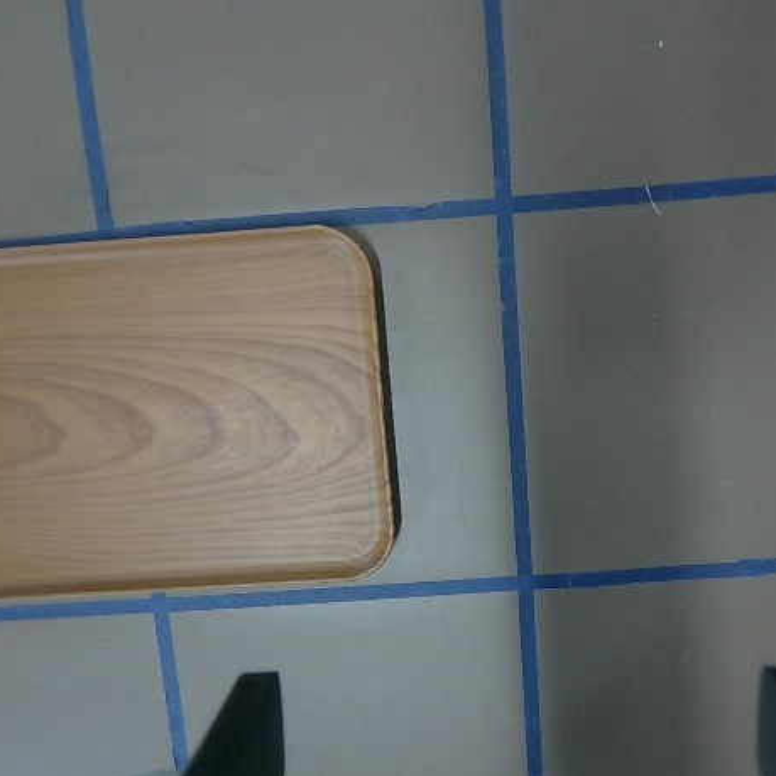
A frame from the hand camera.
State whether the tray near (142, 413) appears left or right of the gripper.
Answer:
My answer: left.
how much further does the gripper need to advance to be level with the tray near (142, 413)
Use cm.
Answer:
33.2 cm more.
